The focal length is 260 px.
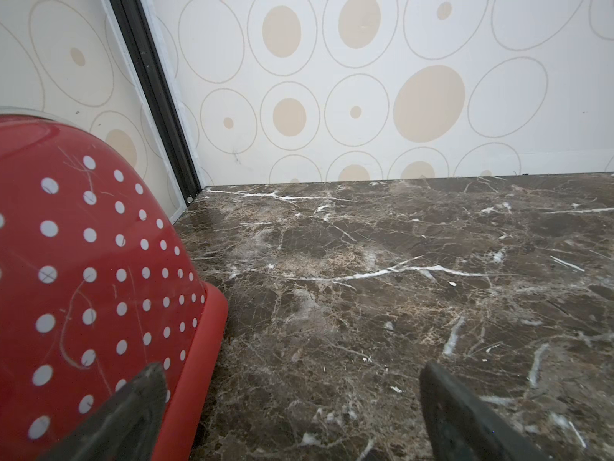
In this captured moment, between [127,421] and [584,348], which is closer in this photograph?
[127,421]

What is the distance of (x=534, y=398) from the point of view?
0.181 m

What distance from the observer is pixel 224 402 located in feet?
0.621

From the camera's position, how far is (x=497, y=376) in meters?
0.193

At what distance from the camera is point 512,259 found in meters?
0.282

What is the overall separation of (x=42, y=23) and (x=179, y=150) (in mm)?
217

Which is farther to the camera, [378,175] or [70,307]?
[378,175]

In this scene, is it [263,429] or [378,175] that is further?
[378,175]

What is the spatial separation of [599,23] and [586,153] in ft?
0.569

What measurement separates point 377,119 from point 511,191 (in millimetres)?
220

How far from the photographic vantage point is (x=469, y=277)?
26.7cm

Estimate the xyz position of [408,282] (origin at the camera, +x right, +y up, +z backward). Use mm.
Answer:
(101, -49, -267)

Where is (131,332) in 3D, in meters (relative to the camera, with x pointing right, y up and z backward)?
(-0.091, -0.049, -0.128)

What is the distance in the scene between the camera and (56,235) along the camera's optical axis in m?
0.099

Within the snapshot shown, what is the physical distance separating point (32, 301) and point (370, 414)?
0.632 ft

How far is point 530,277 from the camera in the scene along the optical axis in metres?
0.261

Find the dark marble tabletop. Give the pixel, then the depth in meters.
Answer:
(406, 279), 0.270 meters

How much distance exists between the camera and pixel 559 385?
0.187 m
